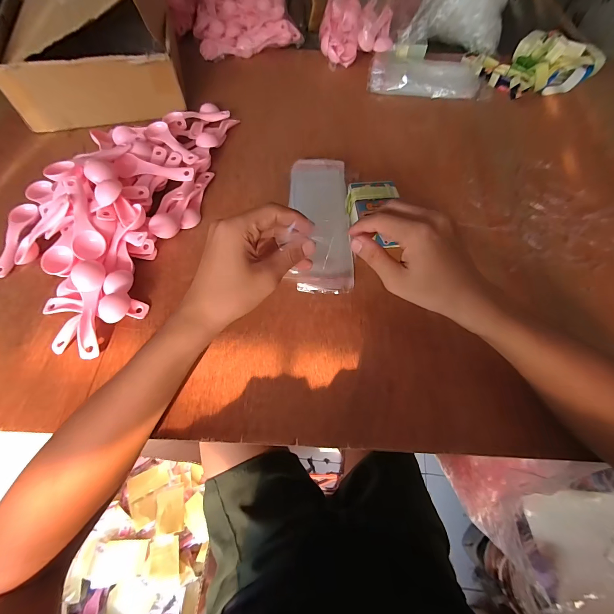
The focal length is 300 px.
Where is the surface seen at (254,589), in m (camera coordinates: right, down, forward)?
(-0.066, 0.355, 0.374)

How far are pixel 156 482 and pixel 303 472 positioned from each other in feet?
1.76

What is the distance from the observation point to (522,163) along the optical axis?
0.48m

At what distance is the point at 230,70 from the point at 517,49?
1.978ft

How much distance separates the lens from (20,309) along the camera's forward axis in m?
0.36

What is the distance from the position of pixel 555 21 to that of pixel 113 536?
1.74 meters

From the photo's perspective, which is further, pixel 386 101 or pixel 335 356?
pixel 386 101

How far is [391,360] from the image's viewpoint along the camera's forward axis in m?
0.32

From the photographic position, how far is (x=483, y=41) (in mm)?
627

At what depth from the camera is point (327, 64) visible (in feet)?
2.03

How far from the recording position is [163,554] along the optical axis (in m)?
0.70

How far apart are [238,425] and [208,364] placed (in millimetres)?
73

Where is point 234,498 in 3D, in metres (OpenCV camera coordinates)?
(-0.096, 0.252, 0.392)

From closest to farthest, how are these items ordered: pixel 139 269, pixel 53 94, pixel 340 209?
pixel 139 269 < pixel 340 209 < pixel 53 94

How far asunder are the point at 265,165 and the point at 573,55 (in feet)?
2.14

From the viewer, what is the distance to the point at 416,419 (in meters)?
0.29

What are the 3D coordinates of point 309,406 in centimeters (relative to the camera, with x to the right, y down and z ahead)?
(0.3, 10.0, 30.2)

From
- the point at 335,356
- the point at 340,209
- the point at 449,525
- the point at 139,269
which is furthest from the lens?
the point at 449,525

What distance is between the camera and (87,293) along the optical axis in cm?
33.9

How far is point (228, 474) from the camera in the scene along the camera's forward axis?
40.0 centimetres

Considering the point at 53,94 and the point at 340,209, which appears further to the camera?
the point at 53,94

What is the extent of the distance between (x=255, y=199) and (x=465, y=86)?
0.48 meters

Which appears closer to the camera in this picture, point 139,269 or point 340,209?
point 139,269
